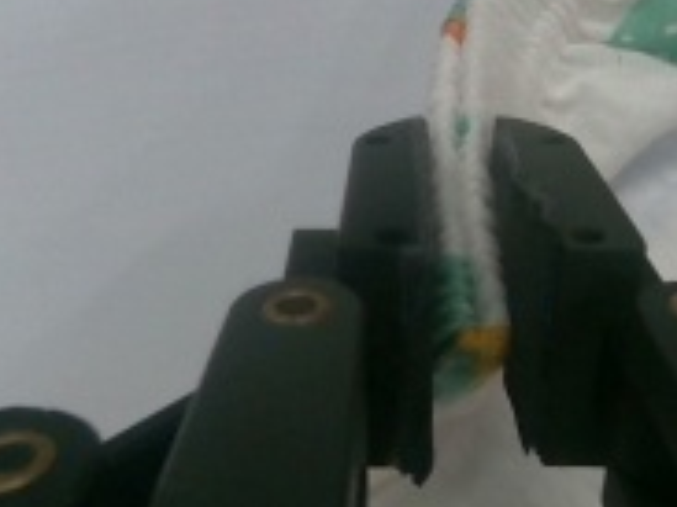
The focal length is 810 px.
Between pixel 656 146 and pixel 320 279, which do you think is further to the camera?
pixel 656 146

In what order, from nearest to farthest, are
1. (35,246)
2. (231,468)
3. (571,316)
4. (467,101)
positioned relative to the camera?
(231,468), (571,316), (467,101), (35,246)

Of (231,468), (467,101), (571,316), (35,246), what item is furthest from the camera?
(35,246)

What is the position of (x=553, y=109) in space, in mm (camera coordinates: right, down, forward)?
(32, -22, 119)

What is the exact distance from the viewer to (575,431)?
0.272 feet

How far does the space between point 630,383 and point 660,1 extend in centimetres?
7.6

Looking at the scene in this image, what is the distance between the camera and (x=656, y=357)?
0.067 metres

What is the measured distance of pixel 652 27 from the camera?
12.3cm

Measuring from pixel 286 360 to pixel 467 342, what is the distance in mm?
30

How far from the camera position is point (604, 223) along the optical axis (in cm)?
7.9

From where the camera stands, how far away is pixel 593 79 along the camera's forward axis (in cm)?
12.0

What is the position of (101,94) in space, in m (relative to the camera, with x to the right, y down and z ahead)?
(-0.040, -0.027, 0.141)

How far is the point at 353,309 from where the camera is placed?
0.074 meters

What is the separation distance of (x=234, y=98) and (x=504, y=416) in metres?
0.070

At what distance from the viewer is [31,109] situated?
141mm

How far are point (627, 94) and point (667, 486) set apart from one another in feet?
0.220

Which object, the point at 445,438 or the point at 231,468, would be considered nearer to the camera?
the point at 231,468

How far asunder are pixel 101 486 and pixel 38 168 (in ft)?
0.281

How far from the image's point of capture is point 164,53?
143 mm

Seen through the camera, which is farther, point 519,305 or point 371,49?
point 371,49

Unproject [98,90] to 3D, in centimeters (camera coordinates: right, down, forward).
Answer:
(-4.1, -2.8, 14.1)

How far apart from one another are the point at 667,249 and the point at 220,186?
7.1cm

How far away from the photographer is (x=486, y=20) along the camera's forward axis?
0.113m
